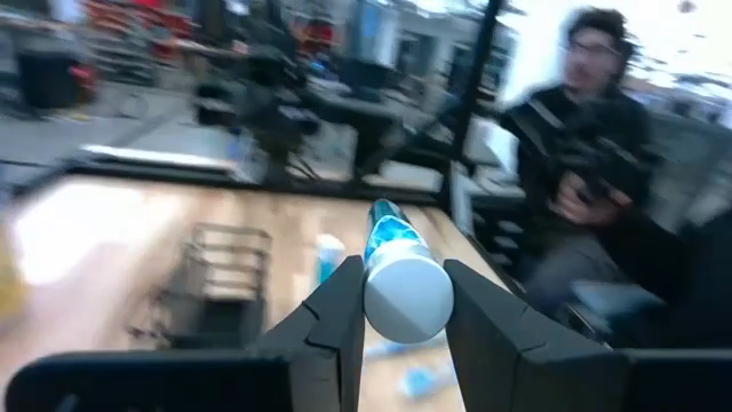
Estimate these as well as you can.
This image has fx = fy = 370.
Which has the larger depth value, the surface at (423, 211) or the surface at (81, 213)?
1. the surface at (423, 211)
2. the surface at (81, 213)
1.
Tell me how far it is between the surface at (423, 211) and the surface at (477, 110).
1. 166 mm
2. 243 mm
2.
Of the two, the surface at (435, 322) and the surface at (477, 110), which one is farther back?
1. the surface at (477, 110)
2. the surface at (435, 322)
1.
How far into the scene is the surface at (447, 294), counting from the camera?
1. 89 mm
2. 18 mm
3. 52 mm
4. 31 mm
1.
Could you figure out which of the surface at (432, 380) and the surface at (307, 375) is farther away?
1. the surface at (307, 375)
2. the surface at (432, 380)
2.
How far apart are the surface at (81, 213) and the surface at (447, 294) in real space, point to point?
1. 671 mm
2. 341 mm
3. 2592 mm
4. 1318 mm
1.
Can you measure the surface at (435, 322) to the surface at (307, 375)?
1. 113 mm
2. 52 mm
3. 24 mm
2.
